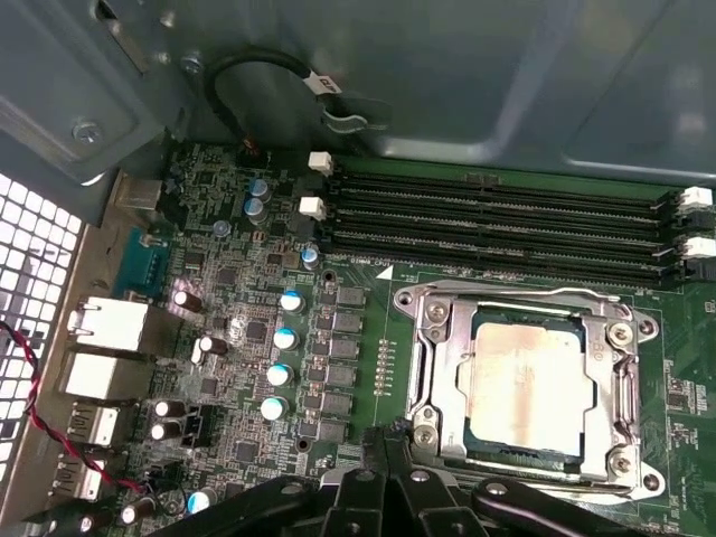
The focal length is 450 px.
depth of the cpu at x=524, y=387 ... 16.2 centimetres
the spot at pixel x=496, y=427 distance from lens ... 15.9 centimetres
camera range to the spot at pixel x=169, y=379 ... 17.8 centimetres
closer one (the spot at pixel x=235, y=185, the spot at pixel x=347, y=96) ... the spot at pixel x=347, y=96
